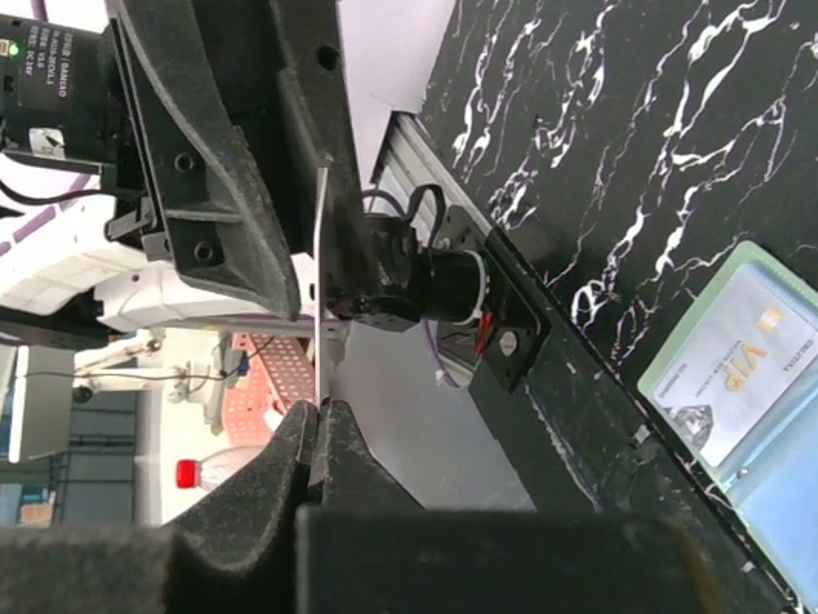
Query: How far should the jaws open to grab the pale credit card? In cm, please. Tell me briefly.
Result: Maybe 5.3 centimetres.
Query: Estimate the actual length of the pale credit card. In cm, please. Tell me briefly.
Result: 8.5 centimetres end to end.
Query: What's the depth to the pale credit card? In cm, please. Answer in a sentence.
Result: I'd estimate 31.9 centimetres.
